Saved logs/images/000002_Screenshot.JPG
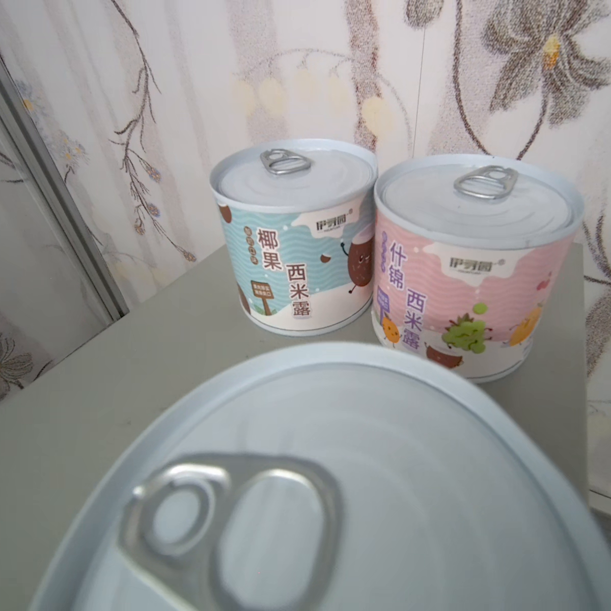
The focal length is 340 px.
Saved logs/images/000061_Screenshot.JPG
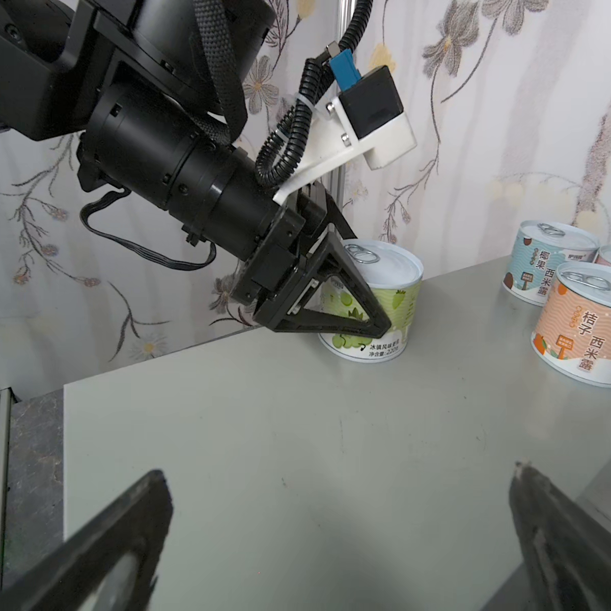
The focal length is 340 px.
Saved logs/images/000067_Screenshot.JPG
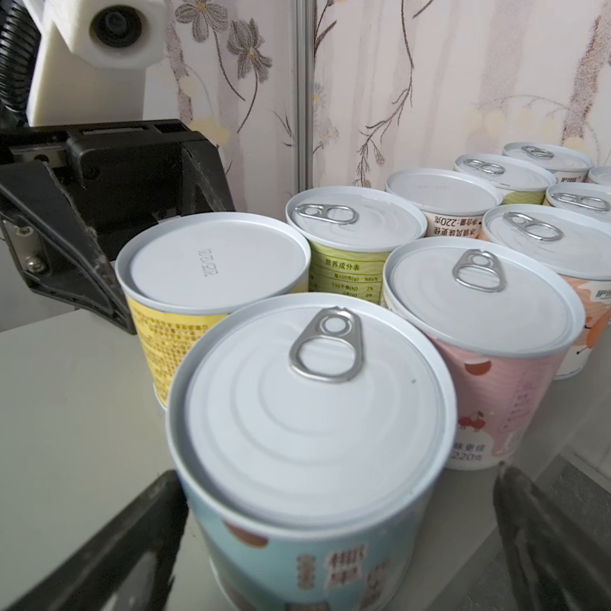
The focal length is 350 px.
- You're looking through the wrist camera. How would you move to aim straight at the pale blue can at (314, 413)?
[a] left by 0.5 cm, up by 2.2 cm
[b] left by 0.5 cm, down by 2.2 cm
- [a]
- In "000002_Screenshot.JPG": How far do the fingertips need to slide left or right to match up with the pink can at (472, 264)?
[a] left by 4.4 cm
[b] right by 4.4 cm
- [b]
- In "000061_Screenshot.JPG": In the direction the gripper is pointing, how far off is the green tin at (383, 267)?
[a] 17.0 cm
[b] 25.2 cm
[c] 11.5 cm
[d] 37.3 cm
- [a]
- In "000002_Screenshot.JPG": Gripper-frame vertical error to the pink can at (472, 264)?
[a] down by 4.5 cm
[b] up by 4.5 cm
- [b]
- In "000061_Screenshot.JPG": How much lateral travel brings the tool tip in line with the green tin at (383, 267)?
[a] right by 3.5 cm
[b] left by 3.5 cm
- [a]
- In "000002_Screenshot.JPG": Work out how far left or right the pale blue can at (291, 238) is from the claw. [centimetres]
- left by 1.7 cm
